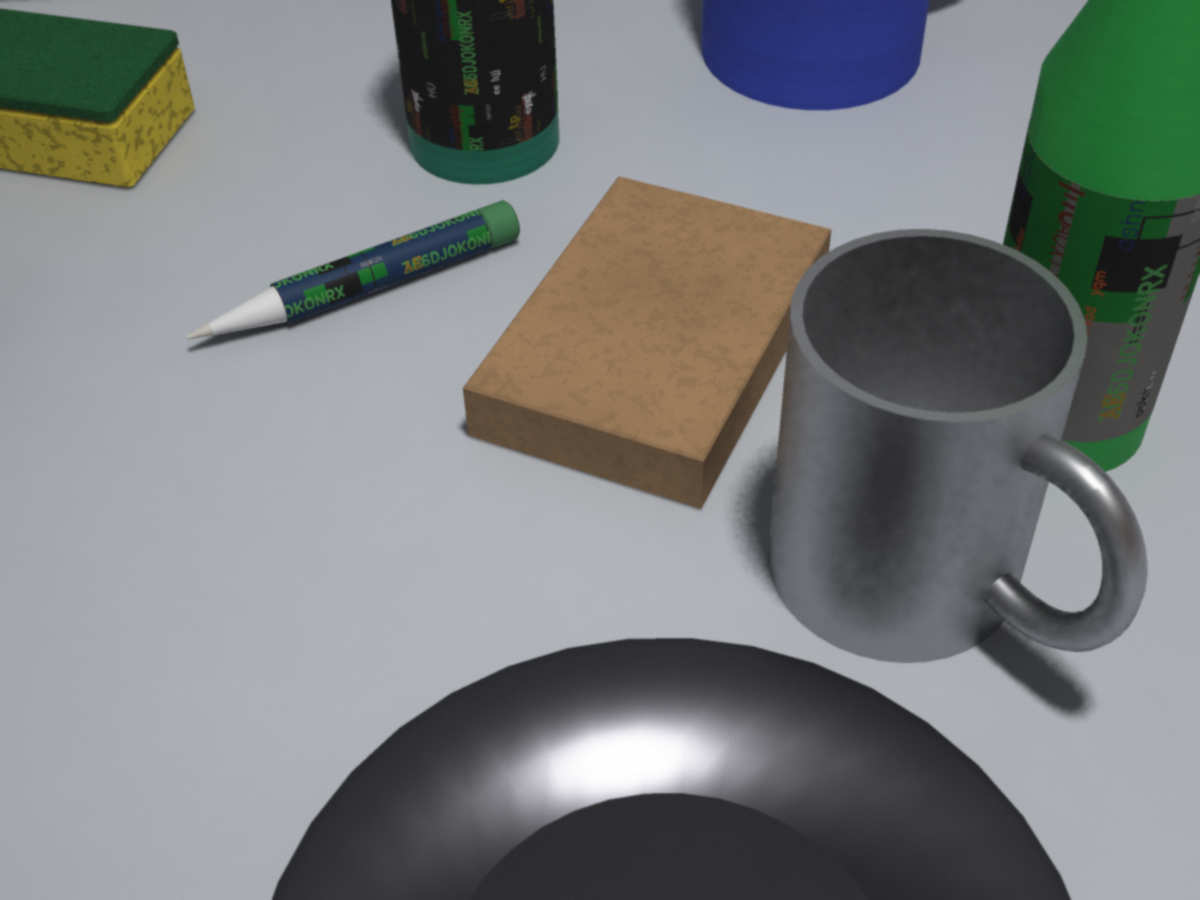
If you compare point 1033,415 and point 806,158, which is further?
point 806,158

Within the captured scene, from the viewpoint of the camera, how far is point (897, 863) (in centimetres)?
35.8

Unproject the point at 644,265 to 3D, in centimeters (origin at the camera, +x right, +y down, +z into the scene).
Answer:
(1.4, -6.0, 49.3)

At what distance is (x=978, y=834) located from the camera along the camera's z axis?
1.173ft

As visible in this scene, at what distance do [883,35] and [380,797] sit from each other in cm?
35.5

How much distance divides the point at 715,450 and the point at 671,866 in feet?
0.42

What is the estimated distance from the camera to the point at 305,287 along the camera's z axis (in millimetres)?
501

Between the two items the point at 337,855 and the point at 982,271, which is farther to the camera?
the point at 982,271

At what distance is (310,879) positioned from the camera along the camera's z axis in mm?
352

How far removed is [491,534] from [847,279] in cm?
12.8

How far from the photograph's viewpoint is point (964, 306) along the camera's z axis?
40.1 centimetres

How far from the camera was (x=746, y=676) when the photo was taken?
390mm

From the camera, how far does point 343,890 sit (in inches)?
13.83

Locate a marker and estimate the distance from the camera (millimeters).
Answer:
(371, 270), 509 millimeters

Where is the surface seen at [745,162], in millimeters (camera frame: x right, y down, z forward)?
(54, -108, 568)

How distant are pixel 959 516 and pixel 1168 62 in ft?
0.39

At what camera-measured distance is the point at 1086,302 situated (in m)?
0.41

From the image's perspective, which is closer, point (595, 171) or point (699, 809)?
point (699, 809)
